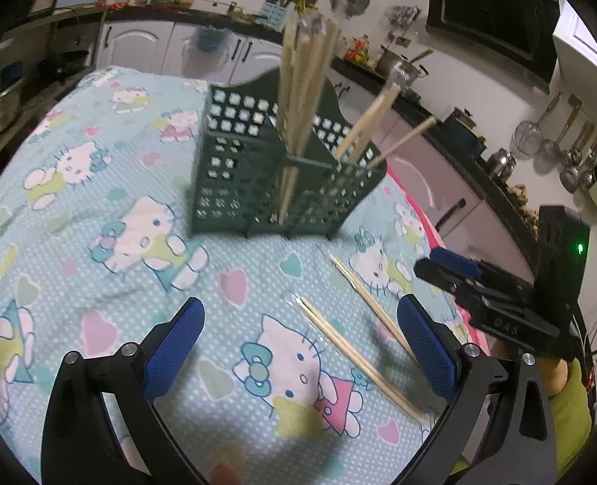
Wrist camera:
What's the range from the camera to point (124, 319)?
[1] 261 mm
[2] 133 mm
[2] 133 mm
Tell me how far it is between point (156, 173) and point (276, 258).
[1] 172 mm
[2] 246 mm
[1] 172 mm
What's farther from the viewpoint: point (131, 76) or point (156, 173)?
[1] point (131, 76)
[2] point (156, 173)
[1] point (131, 76)
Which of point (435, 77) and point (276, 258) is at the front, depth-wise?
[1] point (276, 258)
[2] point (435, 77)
[1] point (276, 258)
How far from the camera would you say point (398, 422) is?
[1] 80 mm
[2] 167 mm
[2] 167 mm
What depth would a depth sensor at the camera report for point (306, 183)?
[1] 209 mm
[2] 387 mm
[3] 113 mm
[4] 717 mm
[1] 209 mm
